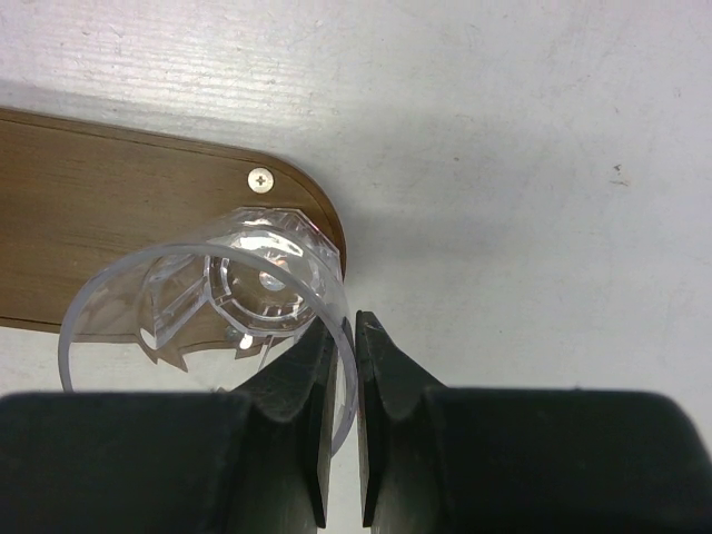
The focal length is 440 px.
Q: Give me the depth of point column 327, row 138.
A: 21.6 cm.
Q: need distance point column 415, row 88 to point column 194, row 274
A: 13.5 cm.
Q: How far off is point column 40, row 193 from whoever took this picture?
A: 18.9 cm.
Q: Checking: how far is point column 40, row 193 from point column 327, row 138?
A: 13.0 cm.
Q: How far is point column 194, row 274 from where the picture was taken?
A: 18.3 cm.
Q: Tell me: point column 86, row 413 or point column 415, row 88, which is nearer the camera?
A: Point column 86, row 413.
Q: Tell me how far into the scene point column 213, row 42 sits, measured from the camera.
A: 20.0 cm.
